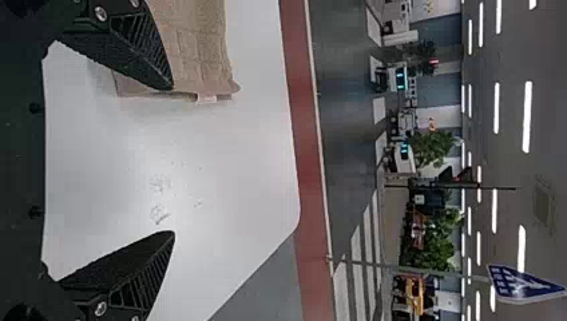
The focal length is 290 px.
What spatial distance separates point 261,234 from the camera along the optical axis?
0.45 meters

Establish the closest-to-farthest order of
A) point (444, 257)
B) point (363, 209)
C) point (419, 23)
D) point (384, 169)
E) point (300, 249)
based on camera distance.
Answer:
point (300, 249), point (363, 209), point (384, 169), point (444, 257), point (419, 23)

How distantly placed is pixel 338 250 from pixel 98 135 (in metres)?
3.77

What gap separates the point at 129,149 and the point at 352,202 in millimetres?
4366

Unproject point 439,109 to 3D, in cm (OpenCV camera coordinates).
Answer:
(697.0, -231.6, 1329.5)

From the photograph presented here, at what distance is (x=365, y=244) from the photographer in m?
5.12

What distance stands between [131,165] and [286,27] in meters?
2.56

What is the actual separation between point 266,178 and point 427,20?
14526 millimetres

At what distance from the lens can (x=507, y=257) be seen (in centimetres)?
643.6

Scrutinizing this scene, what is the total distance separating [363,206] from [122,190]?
16.672 ft

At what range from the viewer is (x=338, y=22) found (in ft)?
13.16

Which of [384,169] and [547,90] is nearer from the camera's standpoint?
[547,90]

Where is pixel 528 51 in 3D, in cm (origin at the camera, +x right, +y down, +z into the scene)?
(417.7, -186.9, 498.9)

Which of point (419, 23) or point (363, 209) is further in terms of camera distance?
point (419, 23)

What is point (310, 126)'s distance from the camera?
9.817 ft

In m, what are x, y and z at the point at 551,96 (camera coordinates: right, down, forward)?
(3.818, -0.903, 4.170)

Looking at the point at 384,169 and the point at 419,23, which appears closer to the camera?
the point at 384,169

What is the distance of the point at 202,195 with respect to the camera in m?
0.34

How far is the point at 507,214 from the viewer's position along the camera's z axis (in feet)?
21.03

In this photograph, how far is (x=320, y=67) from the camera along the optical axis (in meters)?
3.28

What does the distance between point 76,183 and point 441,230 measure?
13.39 m

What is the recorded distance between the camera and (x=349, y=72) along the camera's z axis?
4.49m

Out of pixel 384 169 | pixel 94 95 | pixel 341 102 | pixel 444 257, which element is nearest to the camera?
pixel 94 95
